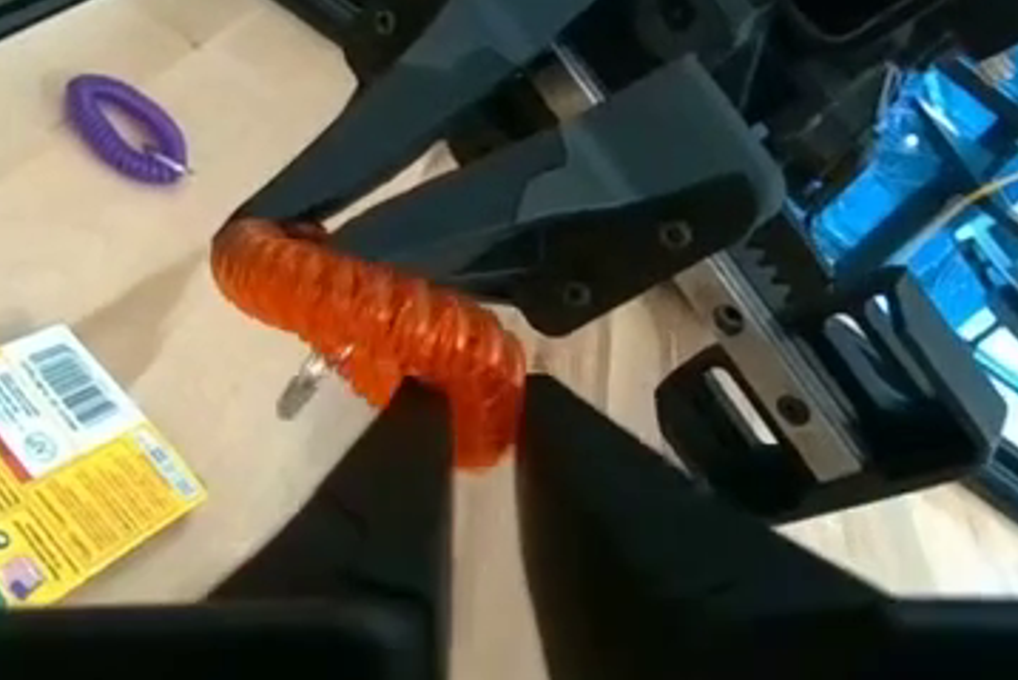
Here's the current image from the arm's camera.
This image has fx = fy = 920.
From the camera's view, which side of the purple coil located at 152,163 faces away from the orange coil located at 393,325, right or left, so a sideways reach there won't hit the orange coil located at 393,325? Left
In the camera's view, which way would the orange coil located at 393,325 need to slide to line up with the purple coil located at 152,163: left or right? Left
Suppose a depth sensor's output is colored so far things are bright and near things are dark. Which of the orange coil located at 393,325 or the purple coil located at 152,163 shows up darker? The orange coil
